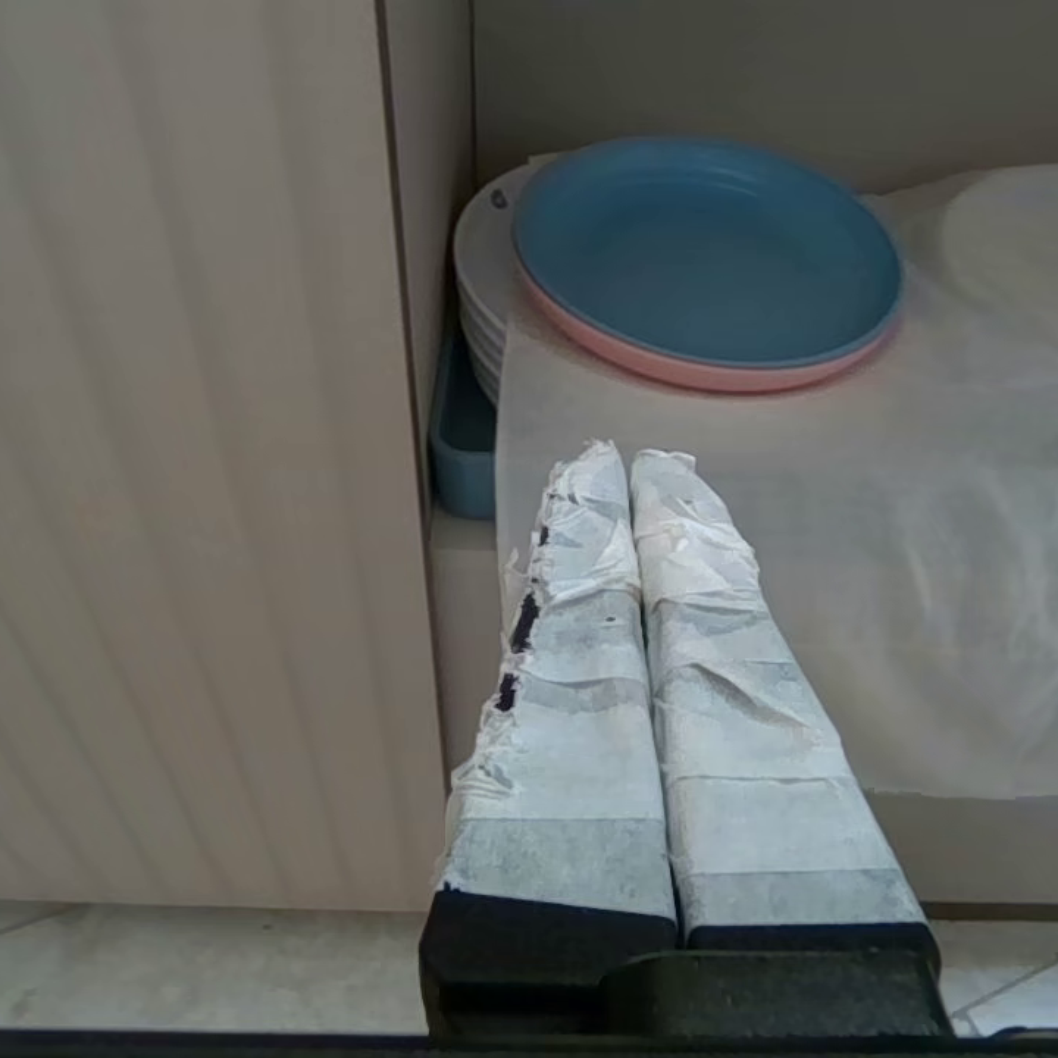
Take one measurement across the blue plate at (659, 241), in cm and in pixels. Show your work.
Physical span ~ 19.0 cm
Opposite edges: (516, 213), (899, 289)
Span in the image = sqrt((899 - 516)**2 + (289 - 213)**2) = 390 px
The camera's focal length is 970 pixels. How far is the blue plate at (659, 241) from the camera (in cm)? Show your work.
Depth = focal length * physical span / span in the image = 970 * 19.0 / 390 = 47.3 cm
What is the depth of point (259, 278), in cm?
31.8
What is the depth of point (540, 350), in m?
0.430
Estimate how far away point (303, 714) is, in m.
0.489
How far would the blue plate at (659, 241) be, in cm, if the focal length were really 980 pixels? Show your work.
Depth = focal length * physical span / span in the image = 980 * 19.0 / 390 = 47.7 cm
